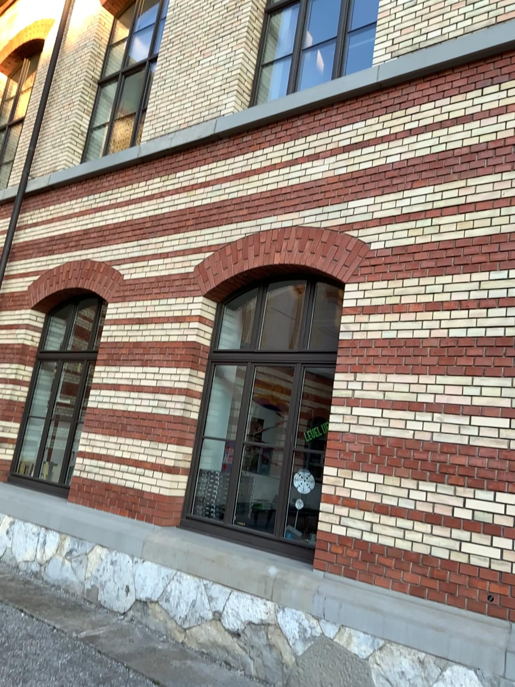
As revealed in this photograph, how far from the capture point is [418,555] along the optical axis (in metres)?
3.95

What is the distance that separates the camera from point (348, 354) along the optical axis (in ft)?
15.4

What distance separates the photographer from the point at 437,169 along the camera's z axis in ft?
15.3

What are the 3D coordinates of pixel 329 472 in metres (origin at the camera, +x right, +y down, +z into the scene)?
(0.58, 1.08, 4.52)

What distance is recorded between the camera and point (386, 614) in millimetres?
3906

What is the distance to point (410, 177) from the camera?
15.7 feet

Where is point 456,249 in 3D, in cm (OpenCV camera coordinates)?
(152, -66, 434)

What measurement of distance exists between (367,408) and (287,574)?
4.73 ft

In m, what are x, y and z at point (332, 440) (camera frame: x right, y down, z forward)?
(0.61, 0.84, 4.60)

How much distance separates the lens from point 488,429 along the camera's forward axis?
3.87 meters

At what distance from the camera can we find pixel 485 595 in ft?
11.9

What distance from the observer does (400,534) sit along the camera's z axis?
13.4ft

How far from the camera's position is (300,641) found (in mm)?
4199

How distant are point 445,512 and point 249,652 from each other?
1.90 m

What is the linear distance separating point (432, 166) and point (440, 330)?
1.42 metres

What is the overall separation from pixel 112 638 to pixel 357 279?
3.55 metres

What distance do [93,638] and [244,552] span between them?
136 cm
